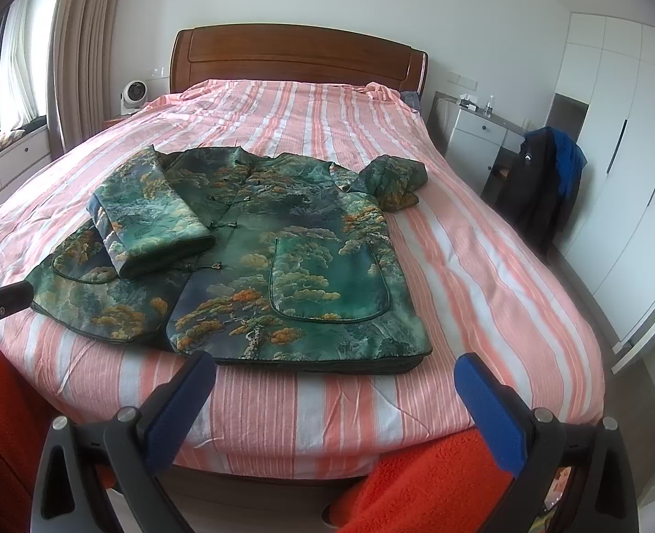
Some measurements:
whats closer to the camera the spot at pixel 270,437 or the spot at pixel 316,208
[A] the spot at pixel 316,208 [B] the spot at pixel 270,437
[B]

Could you estimate how far the spot at pixel 465,291 is from the camera?
[A] 8 inches [B] 4 inches [C] 34 inches [D] 16 inches
[D]

Which has more distance from the camera: the spot at pixel 142,116 or the striped bedspread at 465,277?
[A] the striped bedspread at 465,277 [B] the spot at pixel 142,116
[B]

In terms of depth, which comes first from the camera: the spot at pixel 374,71 or the spot at pixel 219,340?
[A] the spot at pixel 374,71 [B] the spot at pixel 219,340
[B]

What depth would a depth sensor at the camera report for the spot at pixel 390,368?
[A] 71 inches [B] 11 inches [C] 38 inches [D] 20 inches
[B]

Give the 3D distance separating the striped bedspread at 465,277 and the spot at pixel 142,116.
[A] 33 inches [B] 147 inches [C] 70 inches
[C]

